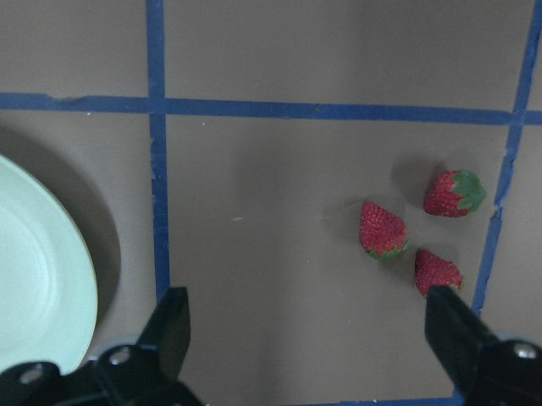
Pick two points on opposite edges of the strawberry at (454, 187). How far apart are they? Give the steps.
Actual size ≈ 2.9 cm
Edge pixels: (454, 171), (454, 216)
Size in the image = 216 - 171 = 45 px
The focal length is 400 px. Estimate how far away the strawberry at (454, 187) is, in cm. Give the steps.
Depth = focal length × actual size / size in the image = 400 × 2.9 / 45 = 25.8 cm
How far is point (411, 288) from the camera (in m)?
0.296
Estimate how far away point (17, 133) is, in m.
0.236
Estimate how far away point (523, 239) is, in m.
0.296
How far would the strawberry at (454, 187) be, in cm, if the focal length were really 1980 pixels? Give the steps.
Depth = focal length × actual size / size in the image = 1980 × 2.9 / 45 = 127.6 cm
